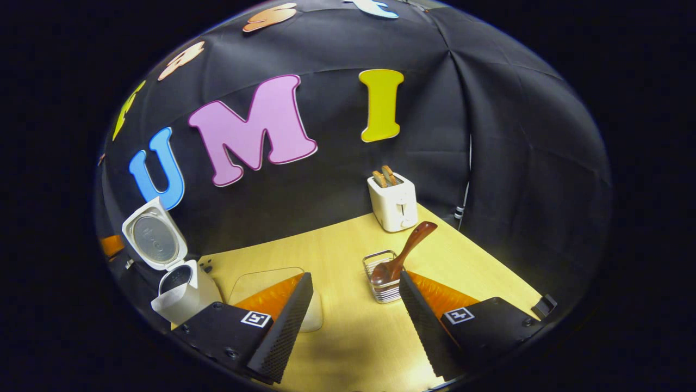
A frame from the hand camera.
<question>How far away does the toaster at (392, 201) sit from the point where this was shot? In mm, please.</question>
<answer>Estimated at 511 millimeters.</answer>
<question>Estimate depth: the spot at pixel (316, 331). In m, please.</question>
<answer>0.280 meters from the camera.</answer>
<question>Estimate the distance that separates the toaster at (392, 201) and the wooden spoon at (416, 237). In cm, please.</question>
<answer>My estimate is 24.9 centimeters.</answer>
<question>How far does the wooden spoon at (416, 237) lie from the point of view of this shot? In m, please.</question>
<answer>That's 0.272 meters.</answer>
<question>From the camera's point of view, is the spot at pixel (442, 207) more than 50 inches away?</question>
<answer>no</answer>
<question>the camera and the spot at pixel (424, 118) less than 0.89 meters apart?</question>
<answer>yes</answer>
